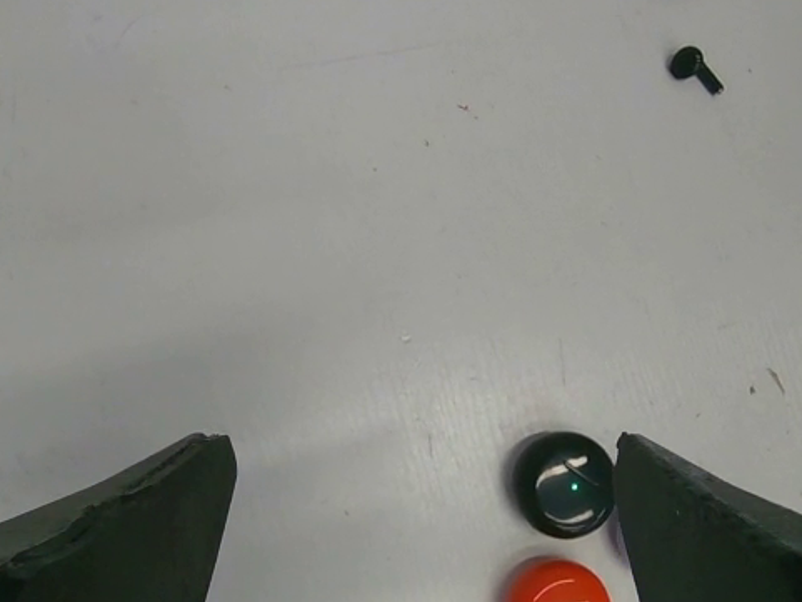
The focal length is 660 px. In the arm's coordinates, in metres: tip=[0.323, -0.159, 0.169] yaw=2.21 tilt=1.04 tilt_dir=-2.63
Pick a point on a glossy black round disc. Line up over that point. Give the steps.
Glossy black round disc: at (561, 479)
Where the gripper would land: (349, 456)
Gap right in the image ≈ 0.093 m
Gap up in the image ≈ -0.009 m
Image right, in the arm's axes = (cos(yaw), sin(yaw)) = (cos(2.21), sin(2.21)) = (-0.597, 0.803)
Image up, in the arm's axes = (-sin(yaw), cos(yaw)) = (-0.803, -0.597)
Move = gap right · image right + gap up · image up = 0.093 · (-0.597, 0.803) + (-0.009) · (-0.803, -0.597) = (-0.048, 0.080) m
Target = tip + move = (0.323, -0.159) + (-0.048, 0.080) = (0.275, -0.079) m
Distance to move = √((-0.048)² + 0.080²) = 0.093 m
Lined up already (within 0.02 m)? 0.093 ≥ 0.02, so no
